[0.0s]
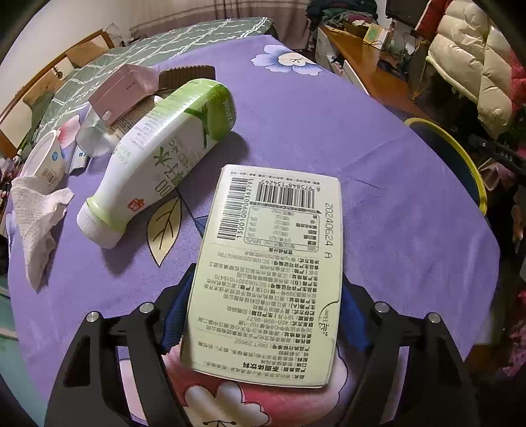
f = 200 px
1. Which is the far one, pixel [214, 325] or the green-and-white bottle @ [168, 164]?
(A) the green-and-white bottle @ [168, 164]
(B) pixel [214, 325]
A
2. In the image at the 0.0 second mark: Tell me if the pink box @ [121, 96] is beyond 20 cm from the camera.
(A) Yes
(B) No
B
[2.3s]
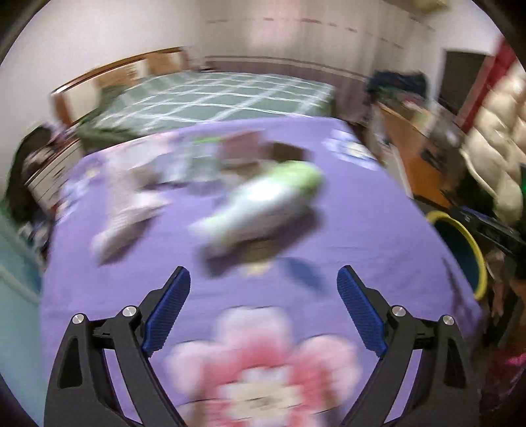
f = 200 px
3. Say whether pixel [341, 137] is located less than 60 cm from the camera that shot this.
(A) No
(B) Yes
B
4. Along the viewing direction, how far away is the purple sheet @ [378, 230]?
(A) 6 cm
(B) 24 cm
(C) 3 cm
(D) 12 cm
B
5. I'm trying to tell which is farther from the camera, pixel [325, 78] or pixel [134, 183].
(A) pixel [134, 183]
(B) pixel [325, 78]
B
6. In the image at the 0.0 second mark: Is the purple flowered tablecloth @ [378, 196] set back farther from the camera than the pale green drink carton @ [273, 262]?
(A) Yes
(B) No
A
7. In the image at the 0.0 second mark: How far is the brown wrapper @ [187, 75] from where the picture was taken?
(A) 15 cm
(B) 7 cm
A
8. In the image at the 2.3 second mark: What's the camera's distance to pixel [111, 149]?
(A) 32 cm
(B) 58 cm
A
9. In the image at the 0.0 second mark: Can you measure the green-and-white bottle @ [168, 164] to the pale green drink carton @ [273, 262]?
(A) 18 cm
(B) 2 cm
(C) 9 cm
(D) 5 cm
C
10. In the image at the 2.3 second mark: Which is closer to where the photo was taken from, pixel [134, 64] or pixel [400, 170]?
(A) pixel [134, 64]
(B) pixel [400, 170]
B
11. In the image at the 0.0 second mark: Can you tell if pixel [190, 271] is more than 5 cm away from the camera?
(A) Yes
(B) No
A
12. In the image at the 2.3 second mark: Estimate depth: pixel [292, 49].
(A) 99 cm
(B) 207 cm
B
